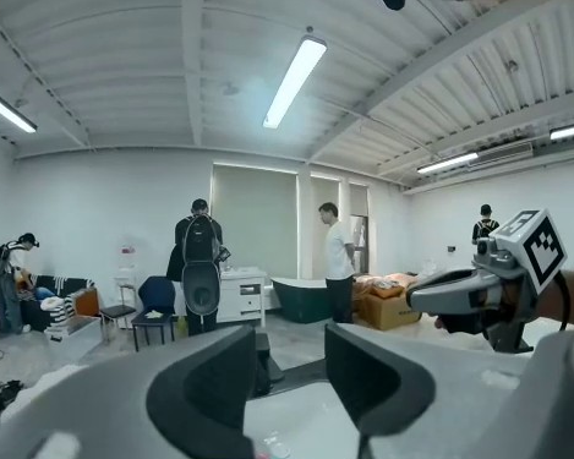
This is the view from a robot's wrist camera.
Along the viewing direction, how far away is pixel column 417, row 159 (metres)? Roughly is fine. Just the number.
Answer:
2.8
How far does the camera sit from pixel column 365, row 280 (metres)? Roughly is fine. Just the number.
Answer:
2.6
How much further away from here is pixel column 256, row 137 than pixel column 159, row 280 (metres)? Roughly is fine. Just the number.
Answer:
0.9
